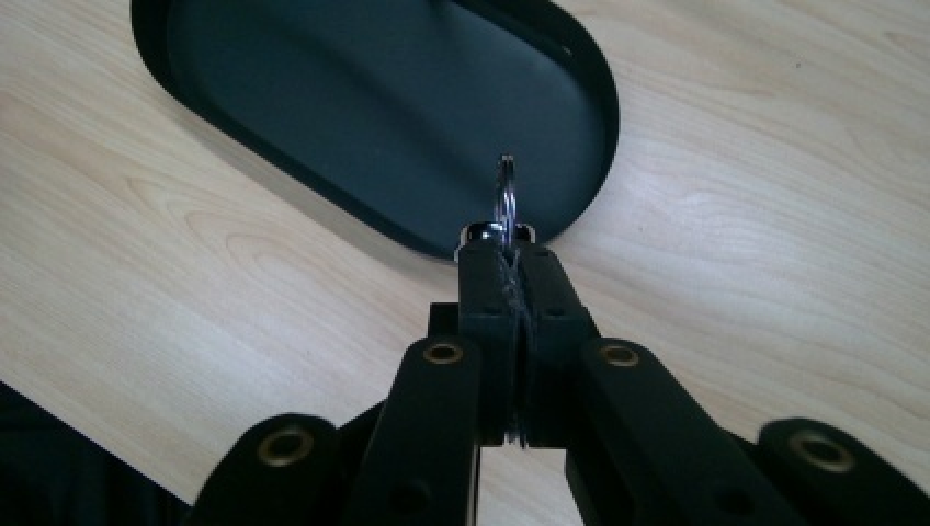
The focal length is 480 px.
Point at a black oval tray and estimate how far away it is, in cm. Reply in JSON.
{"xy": [378, 93], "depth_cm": 28.3}
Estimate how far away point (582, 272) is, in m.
0.27
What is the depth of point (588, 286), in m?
0.26
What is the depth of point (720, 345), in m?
0.26
